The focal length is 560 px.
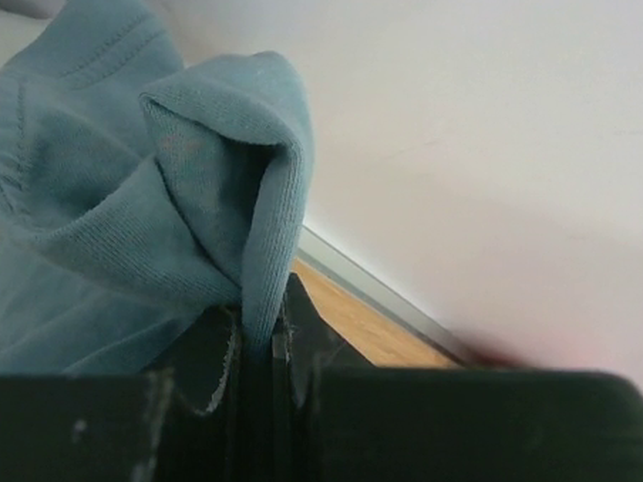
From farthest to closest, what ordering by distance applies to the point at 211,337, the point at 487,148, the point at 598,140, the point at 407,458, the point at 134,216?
the point at 487,148 > the point at 598,140 > the point at 134,216 > the point at 211,337 > the point at 407,458

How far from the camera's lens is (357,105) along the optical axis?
333 millimetres

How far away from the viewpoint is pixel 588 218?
0.37 m

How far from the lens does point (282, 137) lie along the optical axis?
0.360 ft

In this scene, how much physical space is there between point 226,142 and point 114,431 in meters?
0.10

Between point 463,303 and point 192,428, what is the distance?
0.59 meters

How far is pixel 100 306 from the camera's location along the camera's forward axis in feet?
0.45

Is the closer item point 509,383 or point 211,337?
point 509,383

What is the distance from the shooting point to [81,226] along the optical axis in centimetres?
10.9

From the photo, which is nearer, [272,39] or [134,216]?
[134,216]

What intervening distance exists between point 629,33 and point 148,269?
21.6cm

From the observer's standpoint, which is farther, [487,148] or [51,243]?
[487,148]

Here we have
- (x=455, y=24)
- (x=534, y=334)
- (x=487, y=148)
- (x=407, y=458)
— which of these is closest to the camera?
(x=407, y=458)

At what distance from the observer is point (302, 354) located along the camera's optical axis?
0.290 feet

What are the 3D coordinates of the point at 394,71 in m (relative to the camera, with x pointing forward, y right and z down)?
(0.294, 0.038, -0.089)

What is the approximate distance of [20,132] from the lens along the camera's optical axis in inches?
5.07

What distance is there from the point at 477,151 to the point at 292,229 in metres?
0.25

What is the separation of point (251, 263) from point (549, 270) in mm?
404

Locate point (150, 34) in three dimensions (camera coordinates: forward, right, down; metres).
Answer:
(0.178, -0.057, -0.069)

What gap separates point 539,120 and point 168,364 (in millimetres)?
264

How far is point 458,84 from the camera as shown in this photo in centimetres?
28.9

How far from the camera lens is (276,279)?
0.364 ft

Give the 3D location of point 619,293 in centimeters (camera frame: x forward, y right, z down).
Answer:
(46.3, 23.5, 4.1)
